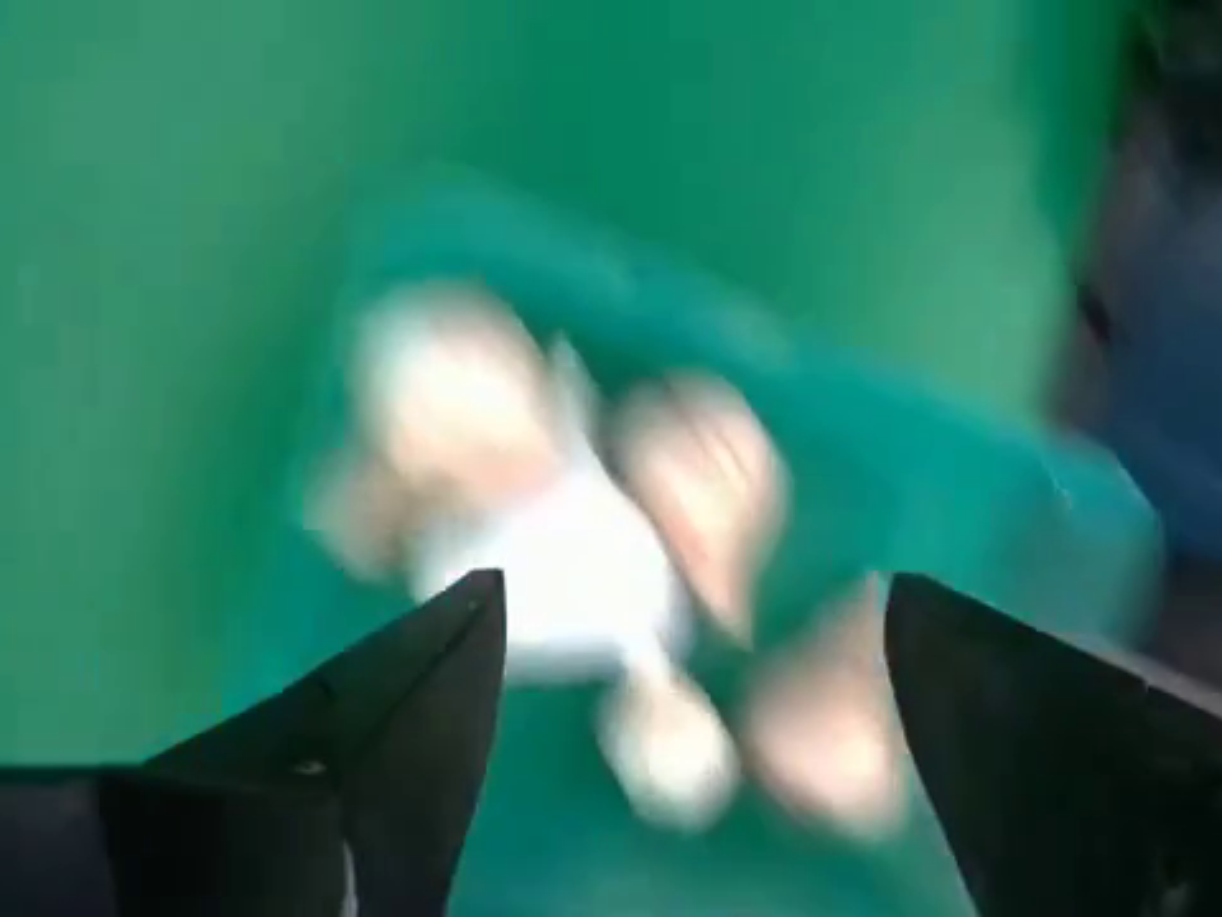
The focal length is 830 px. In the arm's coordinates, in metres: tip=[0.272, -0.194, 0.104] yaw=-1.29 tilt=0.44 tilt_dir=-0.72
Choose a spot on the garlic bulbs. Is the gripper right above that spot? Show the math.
Garlic bulbs: pixel (538, 523)
Where the gripper would land: (516, 516)
Error right in the picture ≈ 0.005 m
Error up in the picture ≈ -0.003 m
Picture right, in the arm's axes = (cos(yaw), sin(yaw)) = (cos(-1.29), sin(-1.29)) = (0.277, -0.961)
Picture up, in the arm's axes = (-sin(yaw), cos(yaw)) = (0.961, 0.277)
Move = error right × picture right + error up × picture up = 0.005 × (0.277, -0.961) + (-0.003) × (0.961, 0.277) = (-0.001, -0.006) m
Target = tip + move = (0.272, -0.194) + (-0.001, -0.006) = (0.271, -0.200) m
Distance to move = √((-0.001)² + (-0.006)²) = 0.006 m
Lined up (within 0.02 m)? 0.006 < 0.02, so yes
